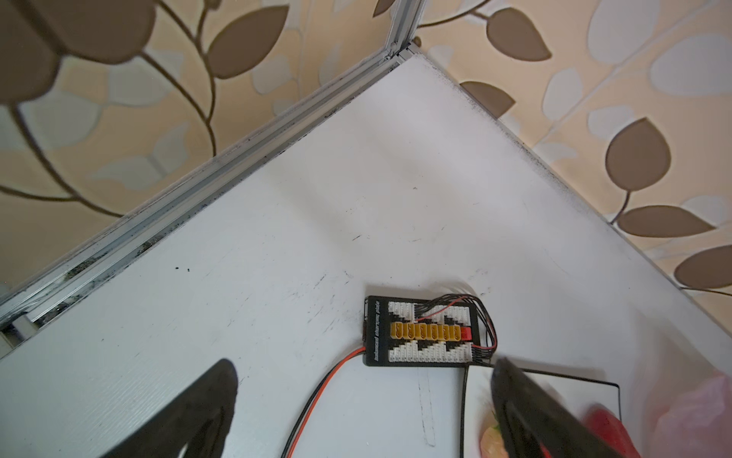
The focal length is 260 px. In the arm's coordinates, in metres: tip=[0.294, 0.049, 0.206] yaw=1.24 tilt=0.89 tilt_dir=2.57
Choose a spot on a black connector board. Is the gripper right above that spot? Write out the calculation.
Black connector board: pixel (408, 341)
Spot straight below the gripper: (311, 354)
Error right in the picture ≈ 0.105 m
Error up in the picture ≈ 0.012 m
Picture right, in the arm's axes = (cos(yaw), sin(yaw)) = (cos(1.24), sin(1.24)) = (0.325, 0.946)
Picture up, in the arm's axes = (-sin(yaw), cos(yaw)) = (-0.946, 0.325)
Move = error right · picture right + error up · picture up = 0.105 · (0.325, 0.946) + 0.012 · (-0.946, 0.325) = (0.023, 0.103) m
New position = tip + move = (0.294, 0.049) + (0.023, 0.103) = (0.317, 0.152) m
Length of the move = √(0.023² + 0.103²) = 0.106 m
Lined up (within 0.02 m)? 0.106 ≥ 0.02, so no
